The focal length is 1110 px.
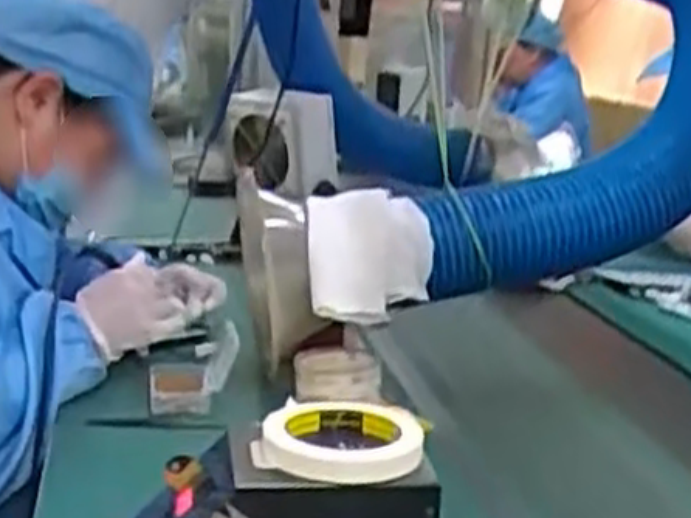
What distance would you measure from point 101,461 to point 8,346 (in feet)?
0.591

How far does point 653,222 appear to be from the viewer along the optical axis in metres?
1.250

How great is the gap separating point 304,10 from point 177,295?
0.406 meters

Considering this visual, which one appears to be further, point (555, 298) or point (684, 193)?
point (555, 298)

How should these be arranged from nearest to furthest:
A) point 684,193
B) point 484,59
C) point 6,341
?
point 6,341, point 684,193, point 484,59

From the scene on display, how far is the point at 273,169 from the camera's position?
69.34 inches

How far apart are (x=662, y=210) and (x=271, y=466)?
72.2 centimetres

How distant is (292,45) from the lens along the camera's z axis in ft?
5.151

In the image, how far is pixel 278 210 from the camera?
1.168 meters

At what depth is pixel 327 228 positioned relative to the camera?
1106 millimetres

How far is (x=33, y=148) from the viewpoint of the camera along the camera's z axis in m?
1.329

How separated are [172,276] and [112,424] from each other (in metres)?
0.326

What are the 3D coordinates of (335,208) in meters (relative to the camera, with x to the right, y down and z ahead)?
(-0.010, -0.052, 1.155)

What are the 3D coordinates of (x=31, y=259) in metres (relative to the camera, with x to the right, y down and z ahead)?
(-0.346, 0.001, 1.226)

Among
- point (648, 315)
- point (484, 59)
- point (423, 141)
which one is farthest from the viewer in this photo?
point (484, 59)

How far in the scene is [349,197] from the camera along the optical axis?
1.165 metres

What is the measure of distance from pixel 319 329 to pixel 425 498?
47.3 cm

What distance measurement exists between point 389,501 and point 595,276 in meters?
1.254

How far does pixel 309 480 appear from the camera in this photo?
0.667 meters

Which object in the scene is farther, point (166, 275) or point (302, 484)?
point (166, 275)

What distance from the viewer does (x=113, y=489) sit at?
104.1 cm

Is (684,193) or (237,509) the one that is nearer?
(237,509)

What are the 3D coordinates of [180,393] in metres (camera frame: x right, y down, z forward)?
(-0.160, 0.130, 1.074)
